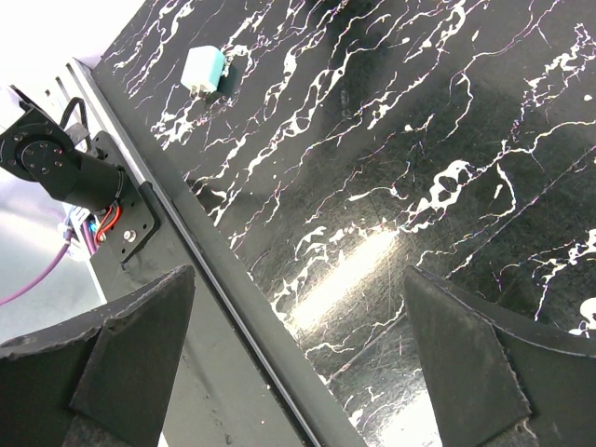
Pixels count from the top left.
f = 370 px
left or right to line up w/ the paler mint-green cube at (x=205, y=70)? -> Easy: left.
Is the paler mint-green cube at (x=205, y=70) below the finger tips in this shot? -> No.
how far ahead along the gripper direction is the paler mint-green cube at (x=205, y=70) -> It's 12.6 inches.
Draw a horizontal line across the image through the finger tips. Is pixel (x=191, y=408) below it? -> Yes.
